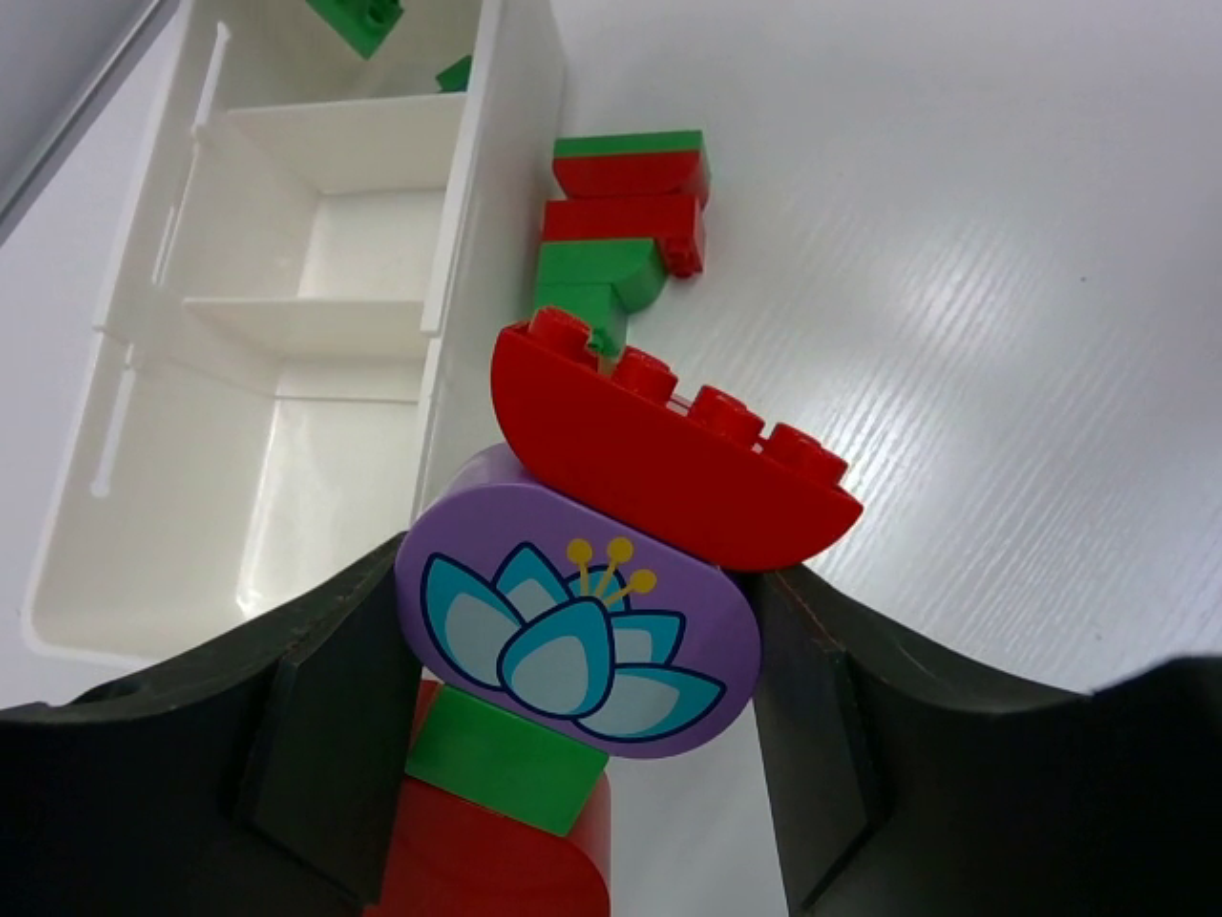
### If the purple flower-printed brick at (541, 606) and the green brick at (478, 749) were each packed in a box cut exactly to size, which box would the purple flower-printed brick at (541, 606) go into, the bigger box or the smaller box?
The bigger box

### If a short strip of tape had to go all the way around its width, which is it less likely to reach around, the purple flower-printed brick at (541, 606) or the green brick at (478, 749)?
The purple flower-printed brick

